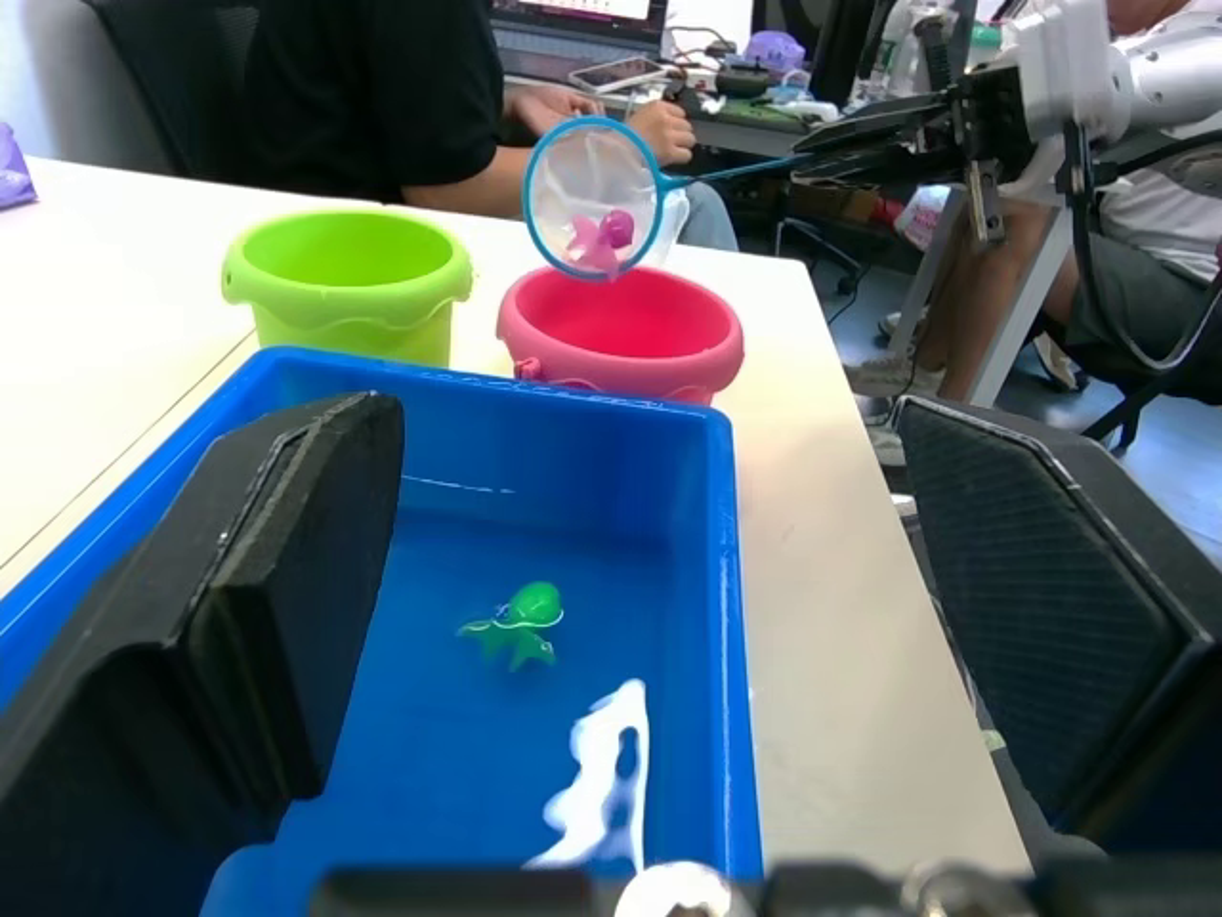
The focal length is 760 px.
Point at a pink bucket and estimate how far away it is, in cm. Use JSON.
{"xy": [652, 335], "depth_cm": 38.8}
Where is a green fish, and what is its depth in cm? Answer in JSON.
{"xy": [531, 610], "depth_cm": 27.2}
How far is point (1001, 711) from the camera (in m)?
0.077
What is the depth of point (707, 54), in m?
1.443
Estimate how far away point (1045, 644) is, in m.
0.069
